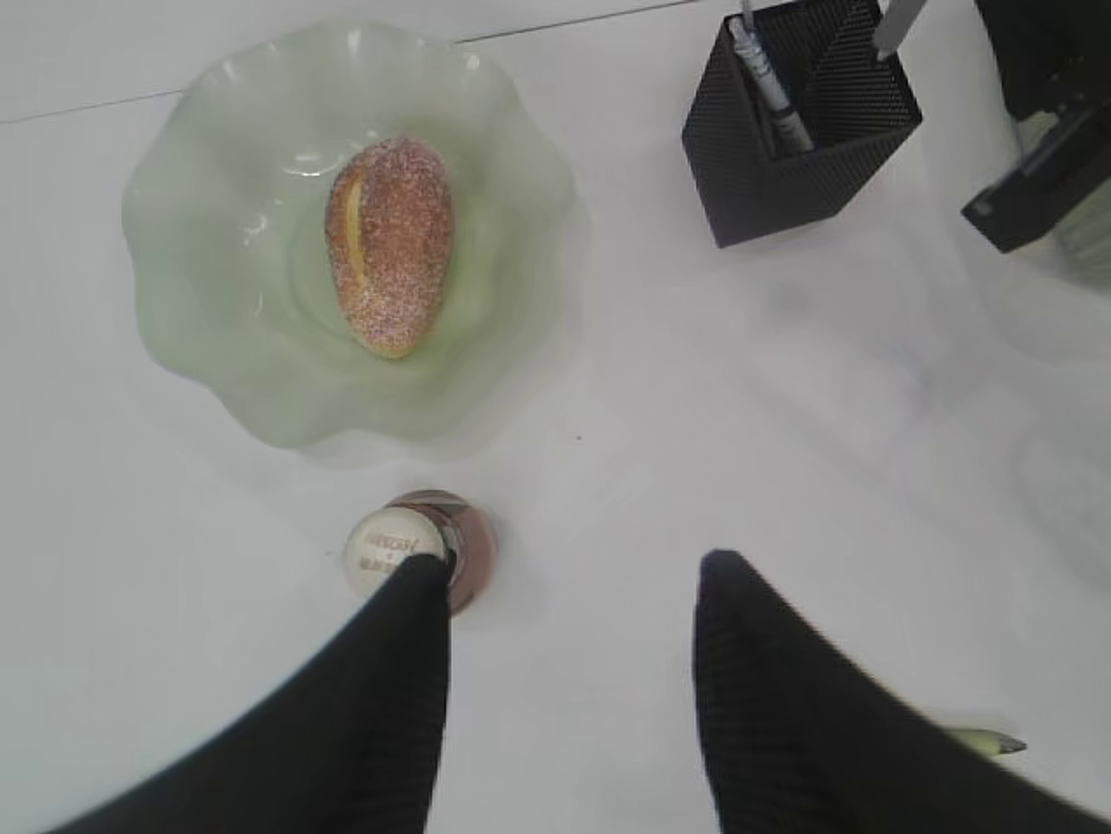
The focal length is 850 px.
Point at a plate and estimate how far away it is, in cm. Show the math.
Position in the image: (226, 198)
Endpoints: (128, 247), (563, 217)
Apparent span = sqrt((563 - 128)^2 + (247 - 217)^2) = 436 px
Real span: about 21.0 cm
Depth = focal length * real span / apparent span = 850 * 21.0 / 436 = 40.9 cm
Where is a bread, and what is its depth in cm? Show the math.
Position in the image: (387, 221)
Endpoints: (379, 143), (405, 355)
Apparent span = sqrt((405 - 379)^2 + (355 - 143)^2) = 214 px
Real span: about 10.7 cm
Depth = focal length * real span / apparent span = 850 * 10.7 / 214 = 42.5 cm
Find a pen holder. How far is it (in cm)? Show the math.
Position in the image: (854, 99)
Endpoints: (684, 144), (906, 81)
Apparent span = sqrt((906 - 684)^2 + (144 - 81)^2) = 231 px
Real span: about 12.3 cm
Depth = focal length * real span / apparent span = 850 * 12.3 / 231 = 45.3 cm
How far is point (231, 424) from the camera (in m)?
0.46
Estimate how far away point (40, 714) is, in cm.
42.7
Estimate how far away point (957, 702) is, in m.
0.44
